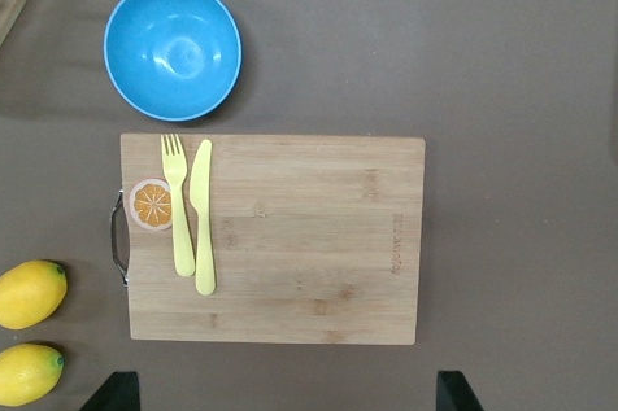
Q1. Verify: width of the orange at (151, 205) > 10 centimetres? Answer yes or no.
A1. No.

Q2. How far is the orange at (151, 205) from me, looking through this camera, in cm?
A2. I'd estimate 54.7 centimetres.

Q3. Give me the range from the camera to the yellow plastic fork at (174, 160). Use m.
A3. It's 0.538 metres away.

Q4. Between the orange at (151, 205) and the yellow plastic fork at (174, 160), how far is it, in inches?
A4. Just about 2.3 inches.

